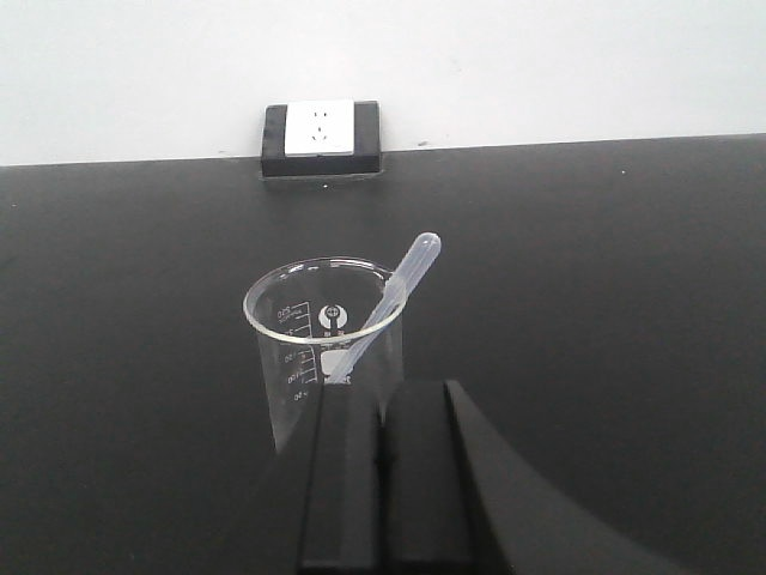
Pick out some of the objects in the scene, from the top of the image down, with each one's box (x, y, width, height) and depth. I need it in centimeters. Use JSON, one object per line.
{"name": "black power outlet box", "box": [261, 101, 120, 76], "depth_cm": 73.3}
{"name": "translucent plastic dropper", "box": [326, 232, 116, 151], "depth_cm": 25.5}

